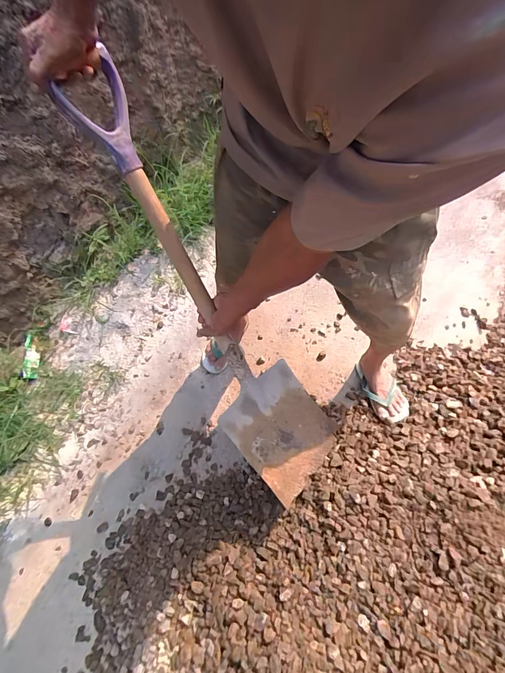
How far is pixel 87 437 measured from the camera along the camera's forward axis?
1116 millimetres

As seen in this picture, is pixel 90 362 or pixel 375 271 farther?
pixel 90 362

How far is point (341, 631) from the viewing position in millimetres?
665

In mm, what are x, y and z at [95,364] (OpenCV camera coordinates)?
(-595, 105, 1225)

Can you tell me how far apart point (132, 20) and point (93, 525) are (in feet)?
5.260

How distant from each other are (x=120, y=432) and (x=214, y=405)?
338 mm

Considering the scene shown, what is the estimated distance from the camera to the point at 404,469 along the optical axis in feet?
2.807

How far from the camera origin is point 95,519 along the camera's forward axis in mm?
991

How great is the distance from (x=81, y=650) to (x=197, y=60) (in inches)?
83.08

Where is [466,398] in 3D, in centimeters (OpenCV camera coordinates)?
(66.4, 19.3, 100.2)

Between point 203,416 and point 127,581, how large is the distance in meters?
0.484

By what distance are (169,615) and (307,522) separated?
40.7 cm

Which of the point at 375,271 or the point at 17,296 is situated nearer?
the point at 375,271

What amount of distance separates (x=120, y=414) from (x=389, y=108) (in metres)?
1.184

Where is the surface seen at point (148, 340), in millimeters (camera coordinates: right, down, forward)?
(-413, 15, 1280)

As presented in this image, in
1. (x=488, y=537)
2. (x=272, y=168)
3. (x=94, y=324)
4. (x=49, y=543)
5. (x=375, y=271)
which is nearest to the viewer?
(x=272, y=168)

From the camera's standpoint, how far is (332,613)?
0.689 meters

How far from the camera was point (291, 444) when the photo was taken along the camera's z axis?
83.4 cm

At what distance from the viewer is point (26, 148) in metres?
0.958

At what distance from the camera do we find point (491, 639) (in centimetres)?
59.9

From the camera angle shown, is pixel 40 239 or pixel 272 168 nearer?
pixel 272 168

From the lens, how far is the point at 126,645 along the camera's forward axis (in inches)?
31.96

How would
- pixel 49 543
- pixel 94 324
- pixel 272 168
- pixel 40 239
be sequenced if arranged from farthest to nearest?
pixel 94 324, pixel 40 239, pixel 49 543, pixel 272 168
